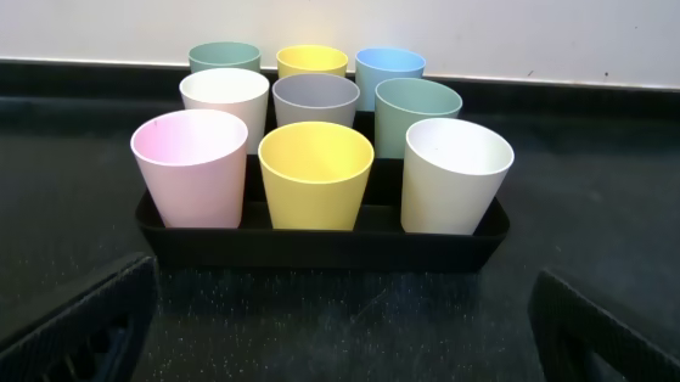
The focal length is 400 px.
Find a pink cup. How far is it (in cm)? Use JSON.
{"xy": [191, 170], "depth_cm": 23.6}
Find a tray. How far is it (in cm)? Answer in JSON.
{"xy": [319, 246], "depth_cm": 26.3}
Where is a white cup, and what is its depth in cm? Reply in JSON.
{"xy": [454, 175], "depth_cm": 24.4}
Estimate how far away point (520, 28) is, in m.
0.456
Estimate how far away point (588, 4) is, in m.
0.445
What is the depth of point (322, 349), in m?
0.234
